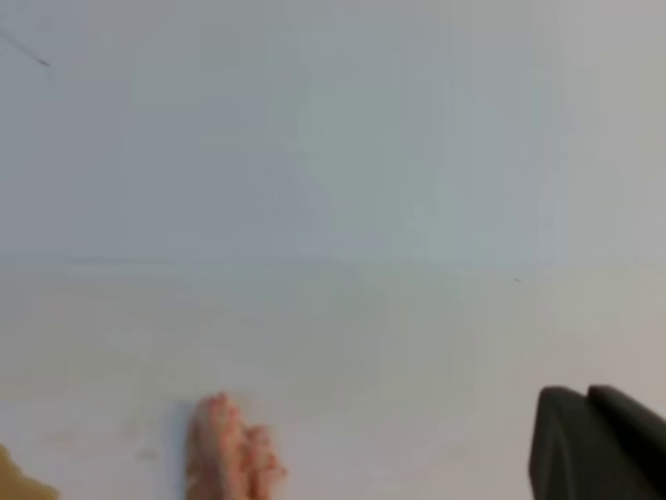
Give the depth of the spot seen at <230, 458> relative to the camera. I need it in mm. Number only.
432
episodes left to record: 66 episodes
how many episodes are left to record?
There are 66 episodes left to record.
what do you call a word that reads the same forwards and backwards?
It's called a palindrome.
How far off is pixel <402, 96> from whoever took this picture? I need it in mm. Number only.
554
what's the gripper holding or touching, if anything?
Nothing that can be seen; the dark part at the lower right has no object visibly against it.
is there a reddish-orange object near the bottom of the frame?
Yes, there's a reddish-orange object at the bottom, left of center.
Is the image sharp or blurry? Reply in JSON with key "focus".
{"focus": "blurry"}
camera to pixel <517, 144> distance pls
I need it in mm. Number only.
587
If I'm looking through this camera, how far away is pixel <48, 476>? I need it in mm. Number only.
424
